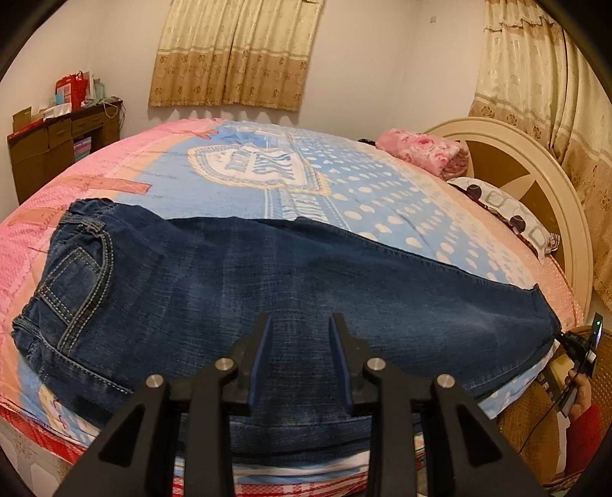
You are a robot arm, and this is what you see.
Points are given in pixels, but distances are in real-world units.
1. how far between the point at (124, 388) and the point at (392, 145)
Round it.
around 156 cm
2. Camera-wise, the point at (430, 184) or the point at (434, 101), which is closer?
the point at (430, 184)
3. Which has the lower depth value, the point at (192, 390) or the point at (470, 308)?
the point at (192, 390)
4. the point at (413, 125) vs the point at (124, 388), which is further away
the point at (413, 125)
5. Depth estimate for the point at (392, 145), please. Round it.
around 125 cm
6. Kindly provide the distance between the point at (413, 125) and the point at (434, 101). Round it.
around 34 cm
